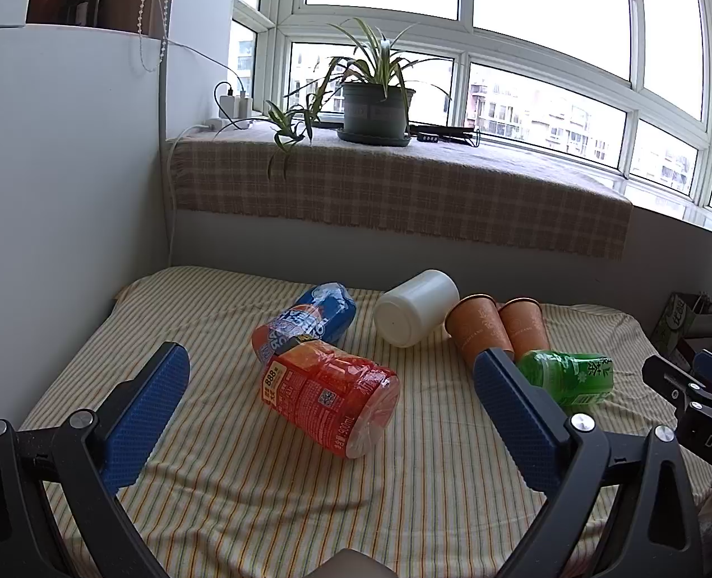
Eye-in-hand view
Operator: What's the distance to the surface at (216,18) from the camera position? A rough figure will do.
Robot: It's roughly 54 cm from the lens.
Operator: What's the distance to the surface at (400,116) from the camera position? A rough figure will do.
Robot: It's roughly 59 cm from the lens.
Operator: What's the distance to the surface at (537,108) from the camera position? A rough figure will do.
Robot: It's roughly 112 cm from the lens.
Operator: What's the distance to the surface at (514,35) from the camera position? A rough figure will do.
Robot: It's roughly 96 cm from the lens.
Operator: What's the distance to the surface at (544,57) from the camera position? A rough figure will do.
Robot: It's roughly 97 cm from the lens.
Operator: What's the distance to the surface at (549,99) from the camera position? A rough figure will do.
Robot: It's roughly 110 cm from the lens.
